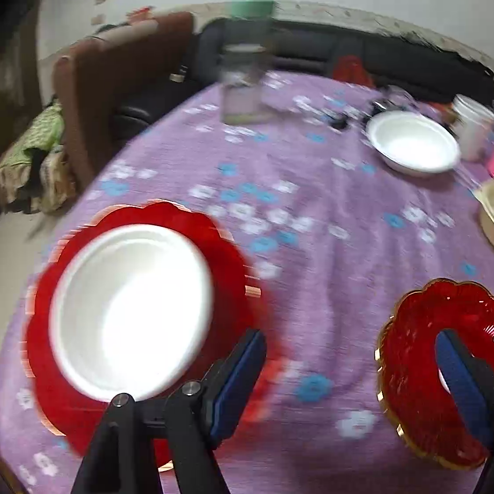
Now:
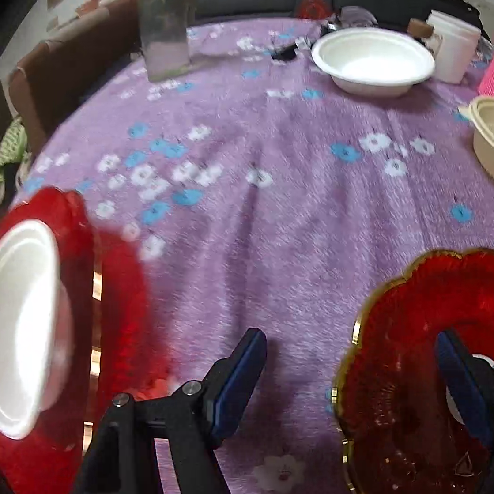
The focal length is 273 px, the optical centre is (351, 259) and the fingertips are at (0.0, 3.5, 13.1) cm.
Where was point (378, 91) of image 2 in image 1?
[416, 173]
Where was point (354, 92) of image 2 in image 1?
[398, 170]
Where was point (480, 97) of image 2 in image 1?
[490, 180]
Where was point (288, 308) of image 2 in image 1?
[363, 320]
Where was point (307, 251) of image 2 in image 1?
[374, 286]
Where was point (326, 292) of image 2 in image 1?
[387, 312]
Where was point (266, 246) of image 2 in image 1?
[347, 280]
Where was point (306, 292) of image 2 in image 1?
[374, 311]
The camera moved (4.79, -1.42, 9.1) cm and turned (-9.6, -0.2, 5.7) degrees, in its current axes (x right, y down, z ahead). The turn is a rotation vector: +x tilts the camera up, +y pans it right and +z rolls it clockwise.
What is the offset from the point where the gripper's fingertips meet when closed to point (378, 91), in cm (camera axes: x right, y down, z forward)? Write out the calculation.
In image 1: (416, 173)
Lens distortion: large, but it mostly cancels out here
Without the rotation = (416, 173) rotated by (9.6, 0.2, -5.7) degrees = (410, 113)
Parallax in x = 410 − 378 = 32 px
Pixels from centre = 410 − 351 = 59 px
Depth = (focal length × move right − pixels from centre × move ahead) ÷ parallax = (273 × 4.79 − 59 × 9.1) ÷ 32 = (1307.67 − 536.9) ÷ 32 = 770.77 ÷ 32 = 24.1 cm
Right of the camera ≈ 2.8 cm
Down from the camera ≈ -17.2 cm
Offset = (right, down, depth) − fingertips = (2.8, -17.2, 24.1) − (0.0, 3.5, 13.1) = (2.8, -20.7, 11.0) cm
Between the fingers? no
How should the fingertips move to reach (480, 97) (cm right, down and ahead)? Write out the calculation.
In image 1: (490, 180)
Lens distortion: too large to triangulate
Estimated depth ≈ 22.7 cm
Right of the camera ≈ 13.7 cm
Down from the camera ≈ -17.2 cm
Offset = (right, down, depth) − fingertips = (13.7, -17.2, 22.7) − (0.0, 3.5, 13.1) = (13.7, -20.7, 9.6) cm
Between the fingers? no
